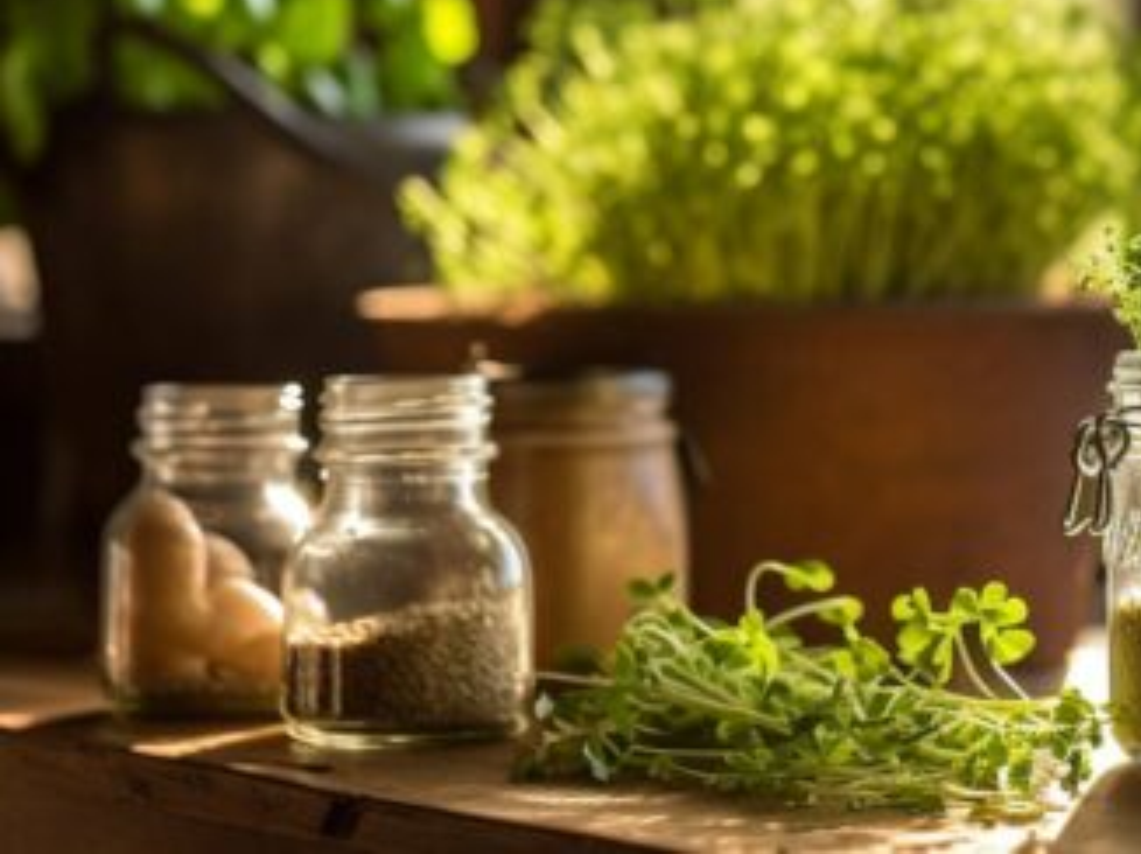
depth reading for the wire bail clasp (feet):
5
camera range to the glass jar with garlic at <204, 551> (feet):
5
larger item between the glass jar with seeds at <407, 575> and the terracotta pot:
terracotta pot
